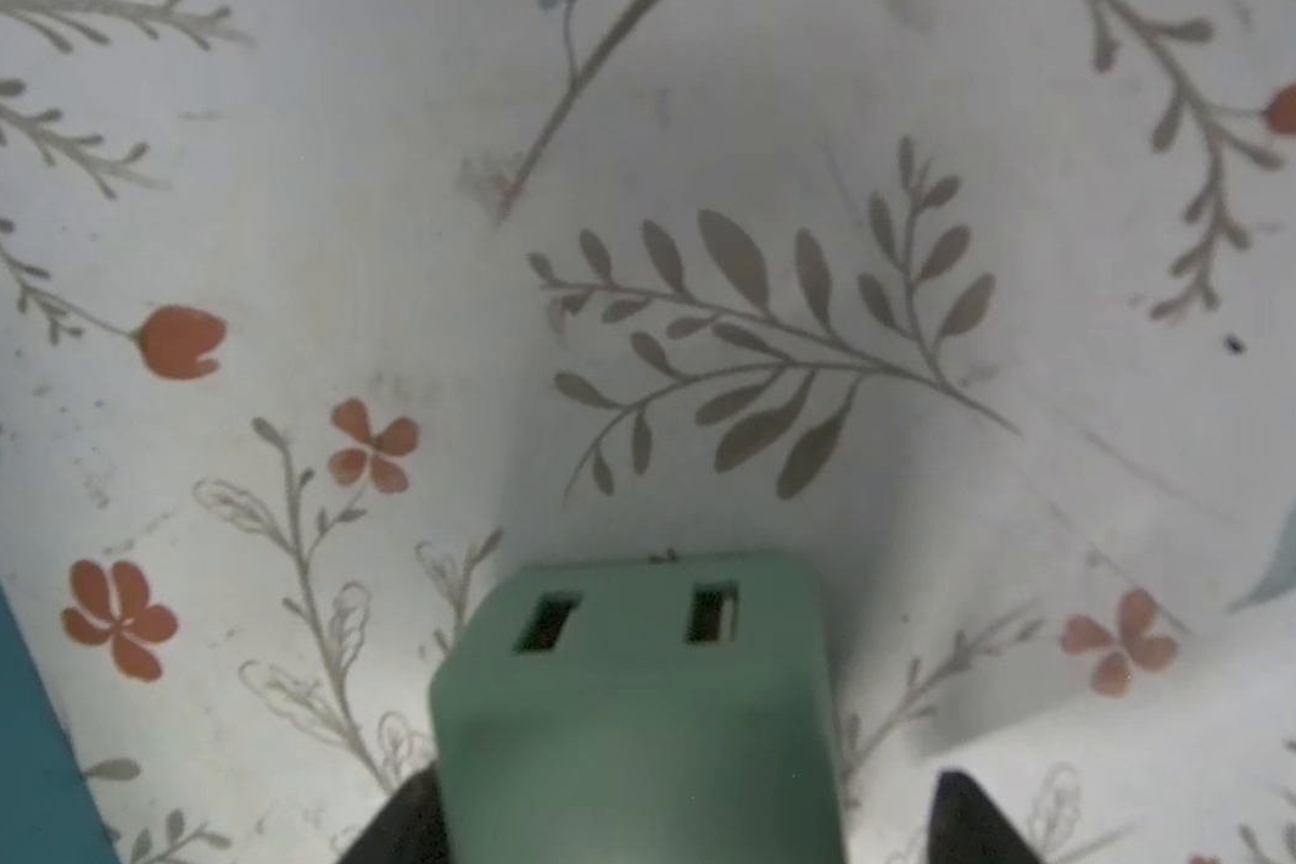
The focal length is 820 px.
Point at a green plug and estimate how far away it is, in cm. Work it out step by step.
Pixel: (632, 690)
Opposite edges: (451, 849), (839, 812)
Size in pixels = √((839 - 451)² + (849 - 812)²) = 390 px
Real size ≈ 3.8 cm
Distance = focal length · real size / size in pixels = 820 · 3.8 / 390 = 8.0 cm
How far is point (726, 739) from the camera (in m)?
0.07
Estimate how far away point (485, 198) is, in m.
0.09
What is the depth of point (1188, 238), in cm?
8.6
